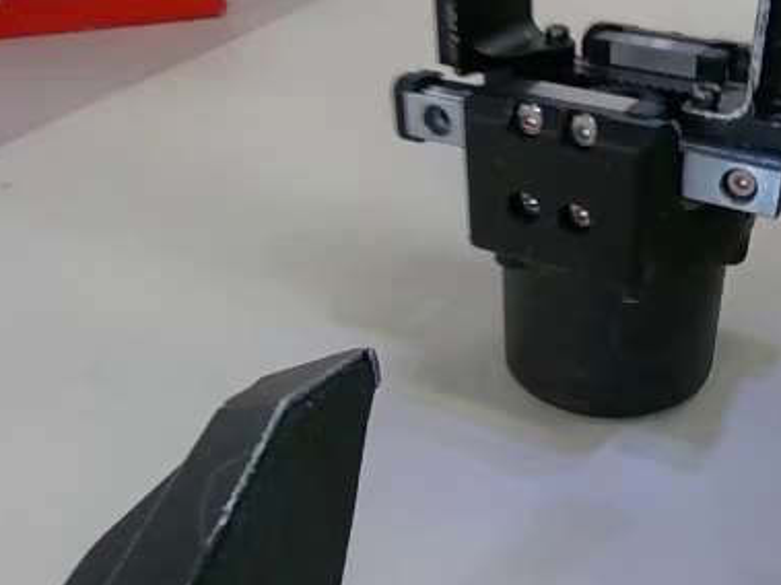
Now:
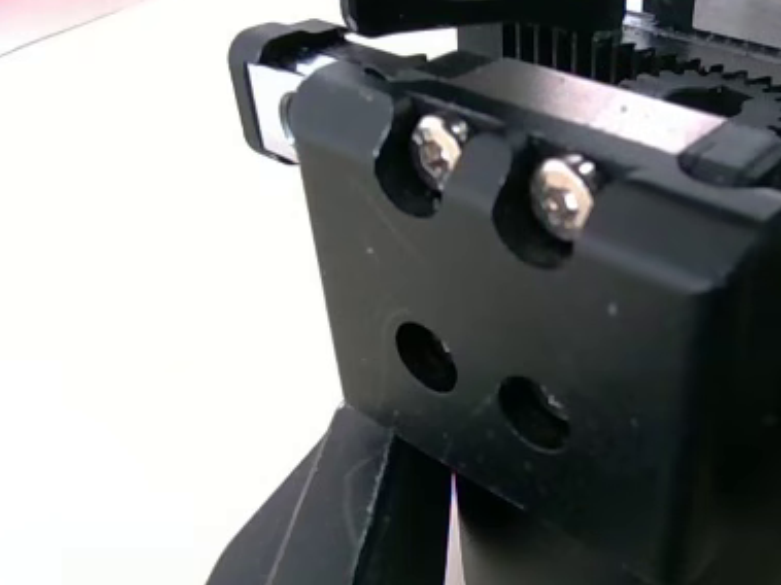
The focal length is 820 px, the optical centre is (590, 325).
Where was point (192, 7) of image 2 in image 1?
[257, 49]
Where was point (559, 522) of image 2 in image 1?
[576, 265]
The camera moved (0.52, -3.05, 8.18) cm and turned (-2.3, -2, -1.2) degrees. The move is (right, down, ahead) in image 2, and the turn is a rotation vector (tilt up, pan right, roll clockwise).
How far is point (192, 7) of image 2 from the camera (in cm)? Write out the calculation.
Same point in image 1: (257, 49)
Lens distortion: small
Without the rotation = (257, 49) rotated by (2.3, 2, 1.2) degrees = (292, 9)
Disparity in x = 292 − 192 = 100 px
Pixels from centre = 292 − 590 = -298 px
Depth = (focal length × move right − pixels from centre × move ahead) ÷ disparity = (820 × 0.52 − (-298) × 8.18) ÷ 100 = (426.4 − (-2437.64)) ÷ 100 = 2864.04 ÷ 100 = 28.6 cm
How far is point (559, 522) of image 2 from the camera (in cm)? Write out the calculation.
Same point in image 1: (576, 265)
Lens distortion: small
Without the rotation = (576, 265) rotated by (2.3, 2, 1.2) degrees = (606, 232)
Disparity in y = 232 − 522 = -290 px
Pixels from centre = 232 − 325 = -93 px
Depth = (focal length × move down − pixels from centre × move ahead) ÷ disparity = (820 × (-3.05) − (-93) × 8.18) ÷ (-290) = (-2501 − (-760.74)) ÷ (-290) = -1740.26 ÷ (-290) = 6.0 cm
